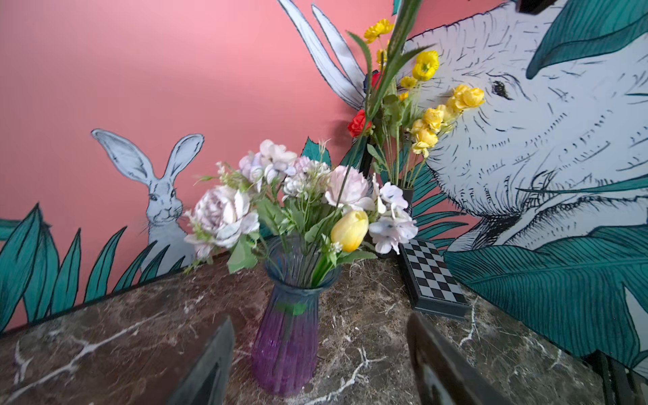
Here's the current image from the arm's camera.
- side shift to align with the yellow tulip at 349,230: 3.1 centimeters right
- fingertip-to-purple vase at 284,352 distance: 26.4 centimeters
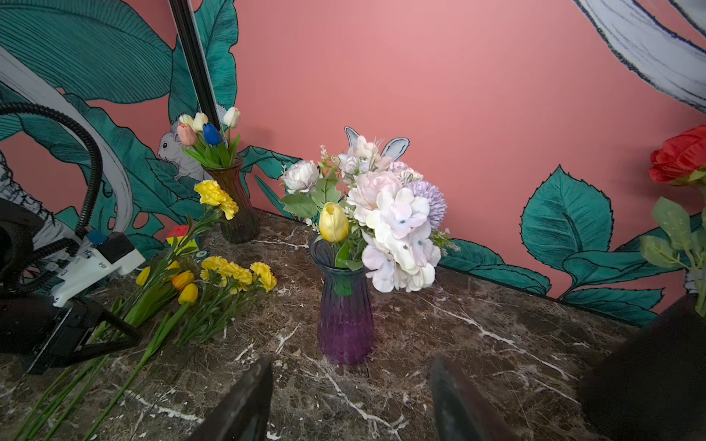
- side shift to align with the purple vase at 346,333: 0.7 centimeters left
- fingertip-to-yellow tulip at 334,225 distance: 17.1 centimeters
